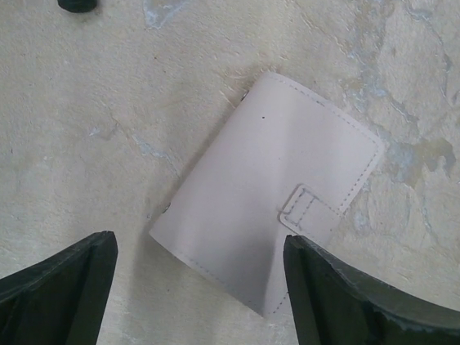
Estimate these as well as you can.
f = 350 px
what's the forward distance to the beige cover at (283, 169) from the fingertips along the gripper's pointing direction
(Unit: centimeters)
4.3
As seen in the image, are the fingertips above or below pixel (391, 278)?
above
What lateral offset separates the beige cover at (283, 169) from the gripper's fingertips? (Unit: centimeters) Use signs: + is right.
+4.1
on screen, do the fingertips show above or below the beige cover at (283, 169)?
below
